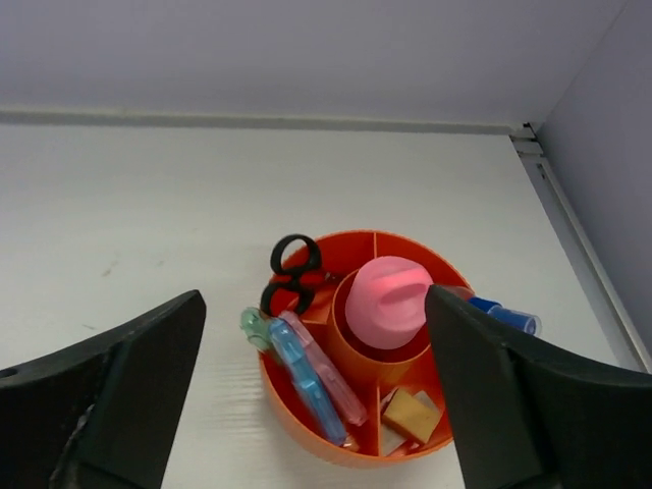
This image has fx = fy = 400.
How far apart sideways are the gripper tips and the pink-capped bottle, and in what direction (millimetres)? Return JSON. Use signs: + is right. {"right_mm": 34}
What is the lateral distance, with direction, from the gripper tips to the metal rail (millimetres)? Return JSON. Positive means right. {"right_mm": 290}
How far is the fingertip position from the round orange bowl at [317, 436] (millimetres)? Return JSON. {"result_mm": 99}
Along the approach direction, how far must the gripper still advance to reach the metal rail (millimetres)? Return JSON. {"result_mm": 187}
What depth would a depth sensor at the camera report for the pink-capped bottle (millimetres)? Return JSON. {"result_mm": 193}
